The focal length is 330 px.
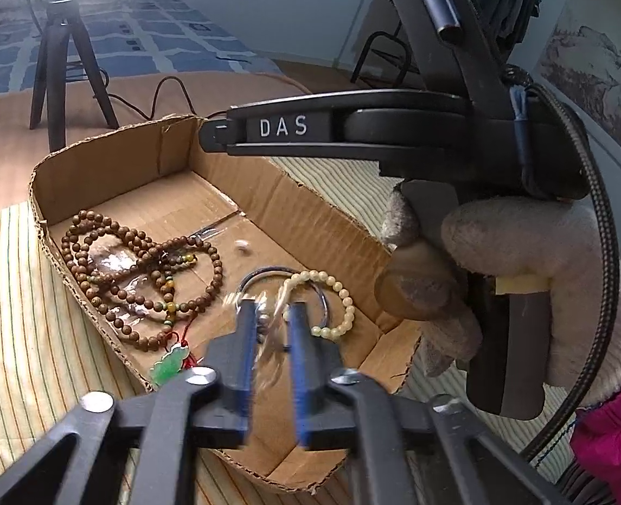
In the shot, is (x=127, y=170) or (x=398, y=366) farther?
(x=127, y=170)

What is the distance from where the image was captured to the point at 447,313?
0.114 meters

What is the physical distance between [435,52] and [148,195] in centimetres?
26.1

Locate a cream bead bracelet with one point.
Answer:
(325, 301)

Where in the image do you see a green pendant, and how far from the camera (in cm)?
(170, 364), 18.3 cm

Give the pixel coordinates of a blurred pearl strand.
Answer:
[265,312]

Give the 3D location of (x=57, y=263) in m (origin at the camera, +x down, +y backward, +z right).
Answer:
(0.008, -0.138, -0.131)

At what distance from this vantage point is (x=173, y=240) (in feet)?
0.771

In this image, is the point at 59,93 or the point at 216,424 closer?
the point at 216,424

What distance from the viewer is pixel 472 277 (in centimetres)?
11.8

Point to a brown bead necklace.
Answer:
(140, 263)

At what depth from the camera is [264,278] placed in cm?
26.0

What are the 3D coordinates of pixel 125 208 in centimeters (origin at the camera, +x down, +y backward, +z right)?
(-3.6, -24.9, -15.5)

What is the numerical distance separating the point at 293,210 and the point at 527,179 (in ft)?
0.685

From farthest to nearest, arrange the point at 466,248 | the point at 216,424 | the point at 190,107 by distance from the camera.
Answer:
the point at 190,107 → the point at 466,248 → the point at 216,424

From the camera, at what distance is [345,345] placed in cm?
24.4

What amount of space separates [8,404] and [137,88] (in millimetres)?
443

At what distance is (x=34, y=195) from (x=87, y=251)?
0.056 metres

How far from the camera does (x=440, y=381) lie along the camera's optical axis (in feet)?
0.848

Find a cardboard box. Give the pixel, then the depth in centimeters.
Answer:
(119, 155), 23.3 centimeters

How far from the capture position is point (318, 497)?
0.168 metres

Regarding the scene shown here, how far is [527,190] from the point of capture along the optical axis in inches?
3.07
